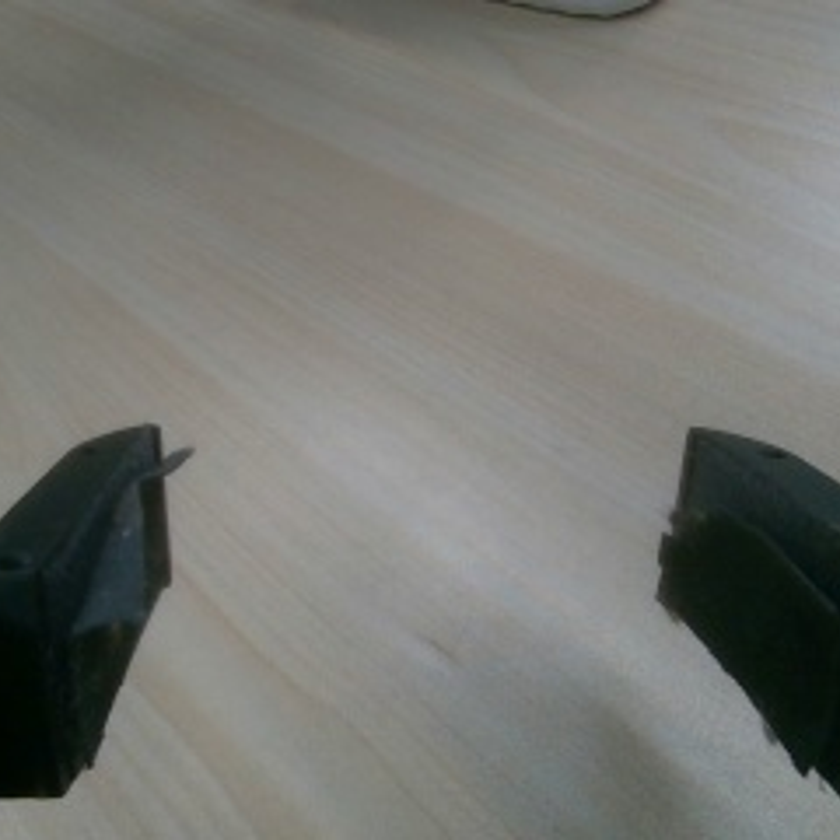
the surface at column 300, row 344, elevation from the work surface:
0.0 cm
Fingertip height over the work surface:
4.4 cm
